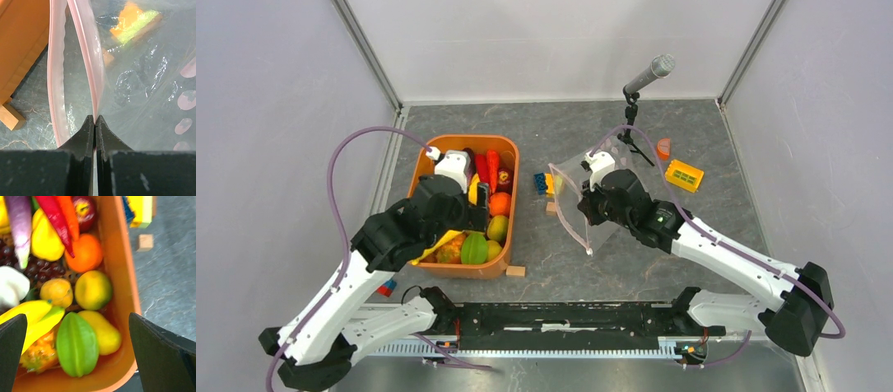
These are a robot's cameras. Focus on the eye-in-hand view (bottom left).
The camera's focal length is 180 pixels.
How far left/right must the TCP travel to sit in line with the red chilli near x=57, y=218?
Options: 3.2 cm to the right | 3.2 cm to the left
3.2 cm to the left
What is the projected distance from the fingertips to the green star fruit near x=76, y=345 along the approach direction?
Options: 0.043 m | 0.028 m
0.028 m
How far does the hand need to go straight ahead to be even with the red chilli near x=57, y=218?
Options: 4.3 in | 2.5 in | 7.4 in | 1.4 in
7.4 in
